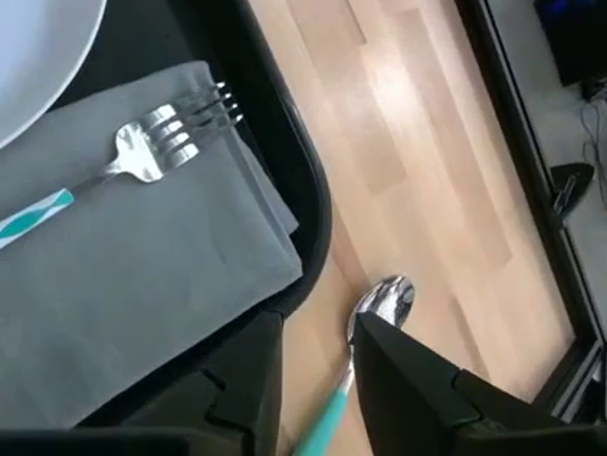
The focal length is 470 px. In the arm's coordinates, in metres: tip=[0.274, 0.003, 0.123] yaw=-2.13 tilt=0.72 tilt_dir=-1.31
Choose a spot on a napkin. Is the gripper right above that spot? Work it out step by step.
Napkin: at (115, 308)
Where the gripper would land: (168, 329)
Error right in the image ≈ -0.023 m
Error up in the image ≈ 0.009 m
Image right, in the arm's axes = (cos(yaw), sin(yaw)) = (cos(-2.13), sin(-2.13)) = (-0.531, -0.848)
Image up, in the arm's axes = (-sin(yaw), cos(yaw)) = (0.848, -0.531)
Move = error right * image right + error up * image up = -0.023 * (-0.531, -0.848) + 0.009 * (0.848, -0.531) = (0.020, 0.015) m
Target = tip + move = (0.274, 0.003) + (0.020, 0.015) = (0.294, 0.018) m
Length of the move = sqrt(0.020^2 + 0.015^2) = 0.025 m
Lined up (within 0.02 m)? 0.025 >= 0.02, so no
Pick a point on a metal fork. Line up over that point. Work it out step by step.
Metal fork: at (43, 216)
Where the gripper would land: (168, 329)
Error right in the image ≈ -0.055 m
Error up in the image ≈ 0.046 m
Image right, in the arm's axes = (cos(yaw), sin(yaw)) = (cos(-2.13), sin(-2.13)) = (-0.531, -0.848)
Image up, in the arm's axes = (-sin(yaw), cos(yaw)) = (0.848, -0.531)
Move = error right * image right + error up * image up = -0.055 * (-0.531, -0.848) + 0.046 * (0.848, -0.531) = (0.068, 0.022) m
Target = tip + move = (0.274, 0.003) + (0.068, 0.022) = (0.342, 0.025) m
Length of the move = sqrt(0.068^2 + 0.022^2) = 0.071 m
Lined up before moving (within 0.02 m)? 0.071 >= 0.02, so no
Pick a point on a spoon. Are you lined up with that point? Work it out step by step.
Spoon: at (389, 298)
Where the gripper would land: (168, 329)
Error right in the image ≈ 0.144 m
Error up in the image ≈ 0.019 m
Image right, in the arm's axes = (cos(yaw), sin(yaw)) = (cos(-2.13), sin(-2.13)) = (-0.531, -0.848)
Image up, in the arm's axes = (-sin(yaw), cos(yaw)) = (0.848, -0.531)
Move = error right * image right + error up * image up = 0.144 * (-0.531, -0.848) + 0.019 * (0.848, -0.531) = (-0.060, -0.132) m
Target = tip + move = (0.274, 0.003) + (-0.060, -0.132) = (0.214, -0.129) m
Length of the move = sqrt((-0.060)^2 + (-0.132)^2) = 0.145 m
Lined up (within 0.02 m)? 0.145 >= 0.02, so no
